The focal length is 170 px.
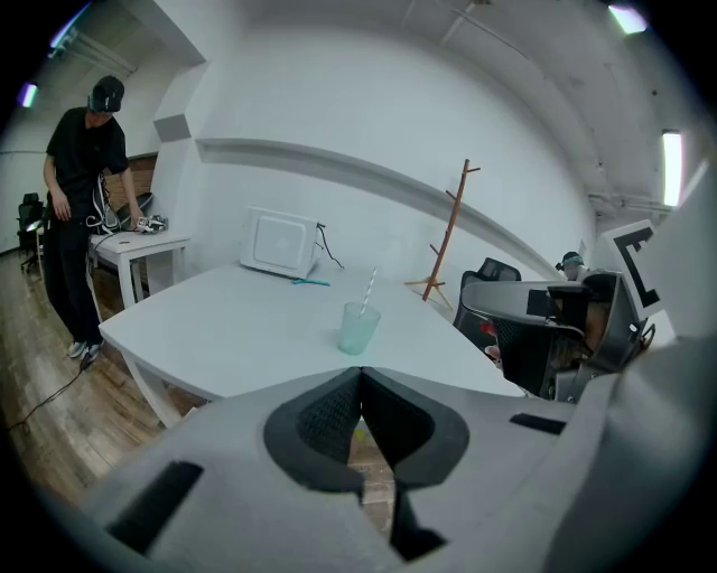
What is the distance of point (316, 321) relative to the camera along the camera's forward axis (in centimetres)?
43.0

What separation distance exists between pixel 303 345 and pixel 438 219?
134.3 centimetres

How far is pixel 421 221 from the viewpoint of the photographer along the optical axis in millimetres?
1218

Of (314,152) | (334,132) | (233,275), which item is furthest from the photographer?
(314,152)

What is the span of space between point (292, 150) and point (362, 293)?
1088 millimetres

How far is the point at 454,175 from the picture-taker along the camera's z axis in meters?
1.006

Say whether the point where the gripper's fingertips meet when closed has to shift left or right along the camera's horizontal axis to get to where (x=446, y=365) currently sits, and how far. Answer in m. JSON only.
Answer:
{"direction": "right", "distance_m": 0.218}

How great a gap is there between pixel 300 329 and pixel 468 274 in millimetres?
1191

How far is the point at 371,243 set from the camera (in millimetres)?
1227

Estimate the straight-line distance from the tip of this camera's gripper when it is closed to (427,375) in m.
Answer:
0.301

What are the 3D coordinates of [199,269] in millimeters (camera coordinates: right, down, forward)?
(-1328, -132, 1114)

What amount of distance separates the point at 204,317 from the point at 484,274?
1.465 m

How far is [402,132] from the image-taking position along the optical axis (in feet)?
2.907

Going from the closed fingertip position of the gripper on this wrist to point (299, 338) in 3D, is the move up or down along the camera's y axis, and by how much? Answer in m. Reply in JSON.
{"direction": "down", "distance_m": 0.064}

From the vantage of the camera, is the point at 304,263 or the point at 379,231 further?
the point at 379,231

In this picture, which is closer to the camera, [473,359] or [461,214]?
[473,359]

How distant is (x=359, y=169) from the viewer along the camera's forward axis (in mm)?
1065

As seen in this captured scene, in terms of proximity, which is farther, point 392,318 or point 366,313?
point 392,318

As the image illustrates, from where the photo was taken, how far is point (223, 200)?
100.1cm

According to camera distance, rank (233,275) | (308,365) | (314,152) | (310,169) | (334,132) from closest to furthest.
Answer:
(308,365), (233,275), (334,132), (314,152), (310,169)

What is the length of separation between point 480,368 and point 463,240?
122.7 cm

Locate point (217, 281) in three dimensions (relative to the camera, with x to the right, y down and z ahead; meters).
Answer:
(-0.459, -0.011, 0.462)

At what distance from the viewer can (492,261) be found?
1019 millimetres

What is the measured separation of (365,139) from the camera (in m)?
0.883

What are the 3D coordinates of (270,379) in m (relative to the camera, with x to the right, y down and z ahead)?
(-0.135, 0.149, 0.226)

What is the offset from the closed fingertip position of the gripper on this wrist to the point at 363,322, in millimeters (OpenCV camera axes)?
(3, 20, 207)

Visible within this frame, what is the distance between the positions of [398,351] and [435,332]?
9.12 inches
